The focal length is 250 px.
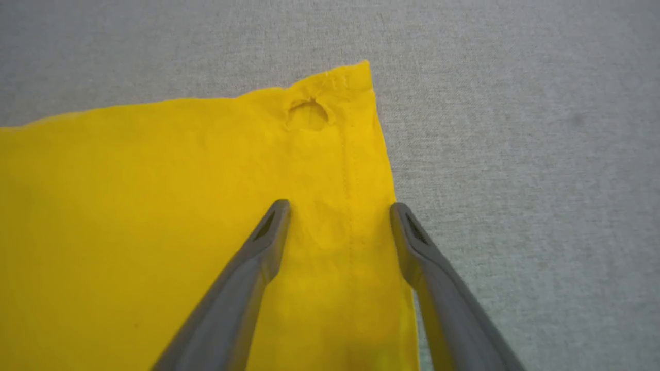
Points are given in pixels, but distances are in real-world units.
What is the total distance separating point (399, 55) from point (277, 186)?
0.10m

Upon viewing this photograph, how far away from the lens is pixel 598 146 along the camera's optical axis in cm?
11.8

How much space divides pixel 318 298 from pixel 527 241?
86 millimetres

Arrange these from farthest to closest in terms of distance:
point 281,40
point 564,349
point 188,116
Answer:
point 281,40 > point 188,116 > point 564,349

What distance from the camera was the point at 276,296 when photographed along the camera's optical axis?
0.10 meters

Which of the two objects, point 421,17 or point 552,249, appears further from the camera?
point 421,17

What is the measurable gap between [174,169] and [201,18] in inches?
4.12

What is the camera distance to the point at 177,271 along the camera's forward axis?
0.10m

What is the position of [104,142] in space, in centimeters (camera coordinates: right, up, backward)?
(-10.8, 2.0, -11.9)

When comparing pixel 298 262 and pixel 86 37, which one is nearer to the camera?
pixel 298 262

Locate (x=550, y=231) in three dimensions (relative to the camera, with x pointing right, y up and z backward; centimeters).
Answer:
(9.1, -1.9, -10.3)

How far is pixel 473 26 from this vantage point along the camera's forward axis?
5.78 inches

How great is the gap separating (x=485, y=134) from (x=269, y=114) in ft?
0.34

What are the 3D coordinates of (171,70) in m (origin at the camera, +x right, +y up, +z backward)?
(-0.087, 0.063, -0.138)

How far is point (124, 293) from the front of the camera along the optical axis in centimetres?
9.9

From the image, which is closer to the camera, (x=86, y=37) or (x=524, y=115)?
(x=524, y=115)

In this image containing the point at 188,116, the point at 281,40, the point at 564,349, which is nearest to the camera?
the point at 564,349

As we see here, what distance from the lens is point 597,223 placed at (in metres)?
0.10

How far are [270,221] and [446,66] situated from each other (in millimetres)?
120

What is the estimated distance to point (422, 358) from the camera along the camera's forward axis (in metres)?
0.09

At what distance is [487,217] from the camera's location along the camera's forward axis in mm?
105

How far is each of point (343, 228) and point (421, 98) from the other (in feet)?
0.25

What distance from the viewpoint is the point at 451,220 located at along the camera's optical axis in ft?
0.34
